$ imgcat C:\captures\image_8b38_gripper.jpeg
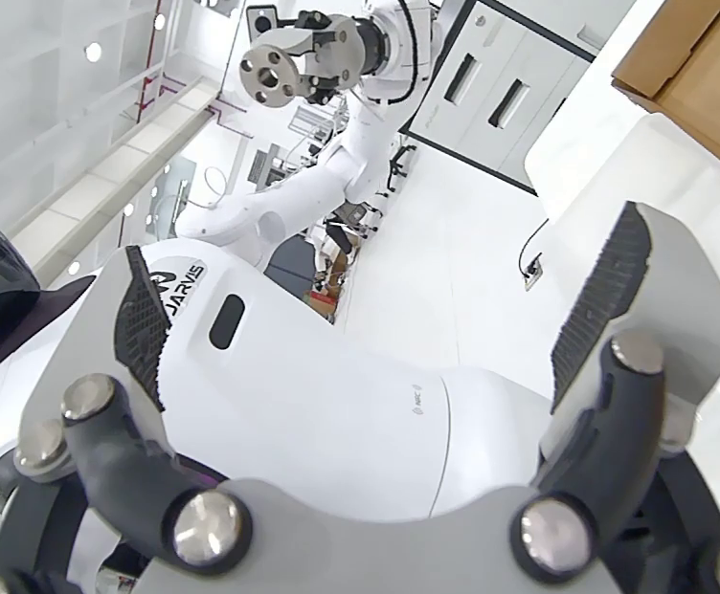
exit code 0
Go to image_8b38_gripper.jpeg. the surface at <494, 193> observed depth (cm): 300.0
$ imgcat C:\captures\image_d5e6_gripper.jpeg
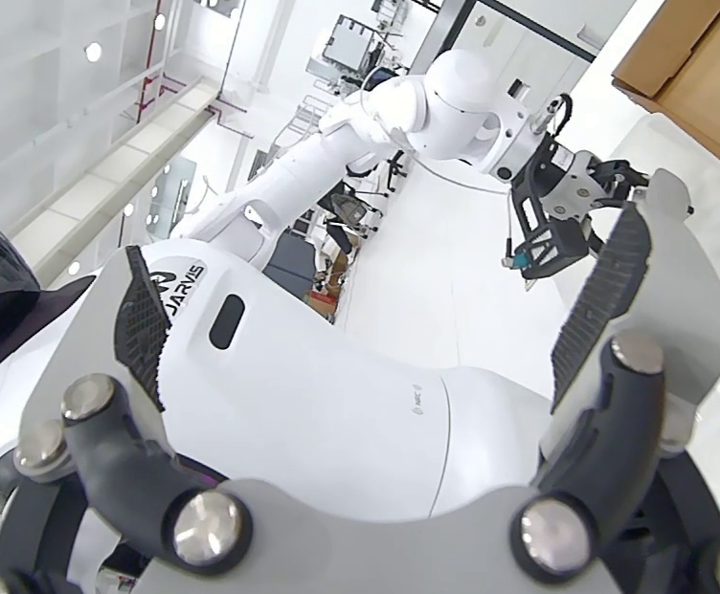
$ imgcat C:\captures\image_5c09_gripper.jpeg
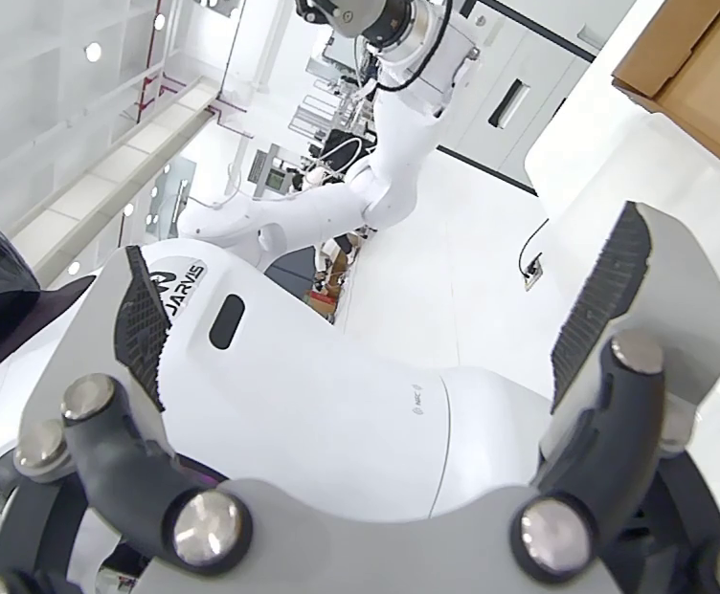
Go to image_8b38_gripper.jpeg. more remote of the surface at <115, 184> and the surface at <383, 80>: surface at <115, 184>
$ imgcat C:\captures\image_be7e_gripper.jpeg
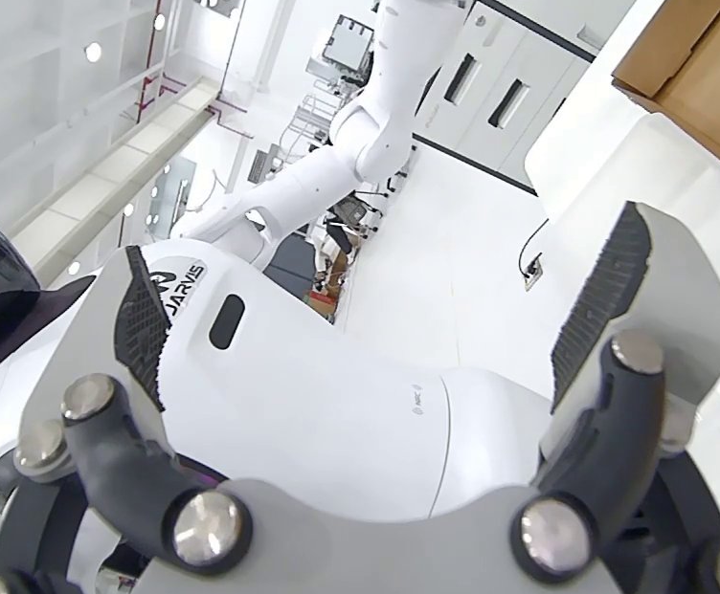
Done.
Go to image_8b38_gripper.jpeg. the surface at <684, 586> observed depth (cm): 6.7
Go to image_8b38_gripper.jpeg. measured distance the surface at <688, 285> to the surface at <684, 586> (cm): 4.5
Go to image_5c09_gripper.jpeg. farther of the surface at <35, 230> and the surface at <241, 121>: surface at <241, 121>
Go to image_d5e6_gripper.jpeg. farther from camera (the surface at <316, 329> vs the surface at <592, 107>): surface at <592, 107>
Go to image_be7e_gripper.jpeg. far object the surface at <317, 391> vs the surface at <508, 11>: surface at <508, 11>
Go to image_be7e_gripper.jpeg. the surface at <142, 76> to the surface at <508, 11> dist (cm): 693.4
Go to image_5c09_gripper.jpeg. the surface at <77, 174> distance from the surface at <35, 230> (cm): 102.7
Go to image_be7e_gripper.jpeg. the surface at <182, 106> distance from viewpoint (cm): 652.0
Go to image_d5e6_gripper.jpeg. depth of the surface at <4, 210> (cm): 541.8
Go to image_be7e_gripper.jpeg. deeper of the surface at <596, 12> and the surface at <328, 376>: surface at <596, 12>
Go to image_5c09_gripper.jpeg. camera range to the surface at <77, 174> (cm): 619.8
